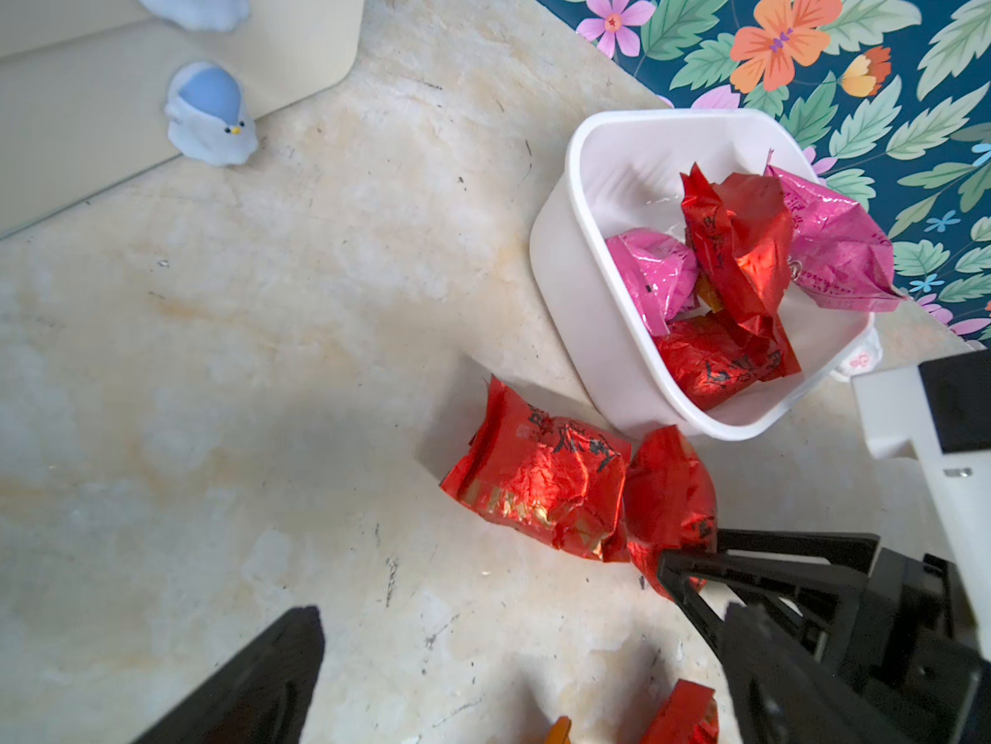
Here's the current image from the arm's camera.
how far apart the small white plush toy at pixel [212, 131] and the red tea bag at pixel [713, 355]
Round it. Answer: Roughly 10 inches.
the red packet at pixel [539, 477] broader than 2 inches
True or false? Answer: true
